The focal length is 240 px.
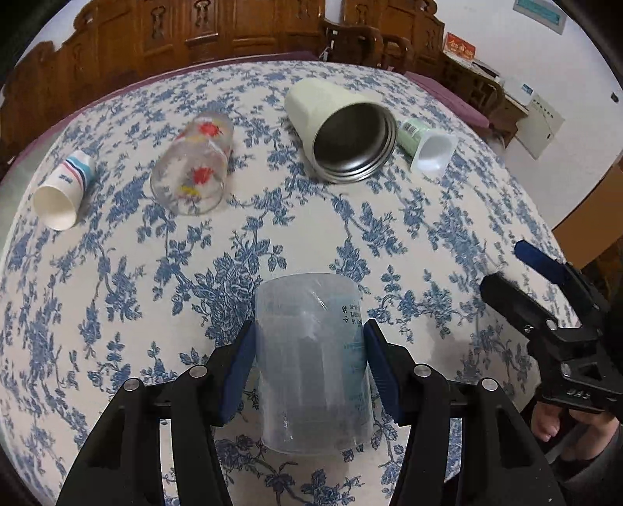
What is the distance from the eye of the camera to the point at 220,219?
0.196m

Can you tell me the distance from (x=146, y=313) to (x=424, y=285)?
0.749 ft

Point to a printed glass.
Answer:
(193, 169)

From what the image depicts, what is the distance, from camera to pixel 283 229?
199 millimetres

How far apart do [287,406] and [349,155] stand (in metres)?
0.236

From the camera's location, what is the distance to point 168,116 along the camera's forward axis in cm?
27.6

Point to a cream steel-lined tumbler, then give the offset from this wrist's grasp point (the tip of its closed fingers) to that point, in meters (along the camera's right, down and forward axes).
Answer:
(338, 130), offset (0.029, -0.176, 0.092)

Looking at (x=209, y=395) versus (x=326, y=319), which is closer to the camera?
(x=209, y=395)

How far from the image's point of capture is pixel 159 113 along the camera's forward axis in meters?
0.283

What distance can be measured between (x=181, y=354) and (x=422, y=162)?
0.326 meters

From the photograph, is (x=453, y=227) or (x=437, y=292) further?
(x=453, y=227)

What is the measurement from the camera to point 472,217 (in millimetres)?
247

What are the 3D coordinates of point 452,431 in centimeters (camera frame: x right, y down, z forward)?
(11.3, 13.5, 13.2)

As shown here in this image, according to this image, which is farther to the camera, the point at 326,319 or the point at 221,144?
the point at 221,144

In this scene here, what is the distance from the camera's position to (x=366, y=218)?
0.710 ft

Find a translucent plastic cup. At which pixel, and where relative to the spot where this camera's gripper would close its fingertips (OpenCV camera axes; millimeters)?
[311,366], offset (0, 8, -37)

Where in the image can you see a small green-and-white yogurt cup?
(426, 143)

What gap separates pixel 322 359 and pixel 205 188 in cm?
17.9

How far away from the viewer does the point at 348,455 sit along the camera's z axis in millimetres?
122

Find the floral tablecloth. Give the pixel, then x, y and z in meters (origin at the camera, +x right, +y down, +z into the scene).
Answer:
[116,272], at (-0.170, 0.007, 0.158)

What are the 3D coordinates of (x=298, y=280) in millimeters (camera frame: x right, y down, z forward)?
(-6, 7, 109)

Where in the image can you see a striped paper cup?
(64, 191)

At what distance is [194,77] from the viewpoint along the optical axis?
0.368 meters
